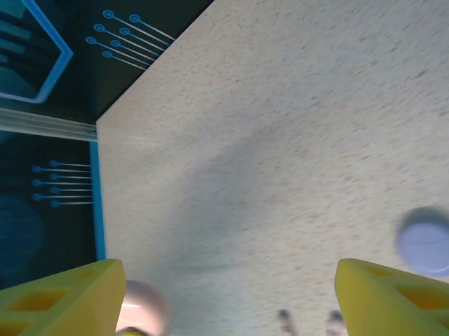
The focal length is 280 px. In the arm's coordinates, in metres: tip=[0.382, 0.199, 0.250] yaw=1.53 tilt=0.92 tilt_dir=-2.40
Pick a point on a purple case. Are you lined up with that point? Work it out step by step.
Purple case: pixel (427, 241)
Spot straight below the gripper: (395, 229)
Error right in the picture ≈ 0.027 m
Error up in the picture ≈ -0.007 m
Picture right, in the arm's axes = (cos(yaw), sin(yaw)) = (cos(1.53), sin(1.53)) = (0.041, 0.999)
Picture up, in the arm's axes = (-sin(yaw), cos(yaw)) = (-0.999, 0.041)
Move = error right * picture right + error up * picture up = 0.027 * (0.041, 0.999) + (-0.007) * (-0.999, 0.041) = (0.008, 0.027) m
New position = tip + move = (0.382, 0.199) + (0.008, 0.027) = (0.390, 0.226) m
Length of the move = sqrt(0.008^2 + 0.027^2) = 0.028 m
Lined up (within 0.02 m)? 0.028 >= 0.02, so no
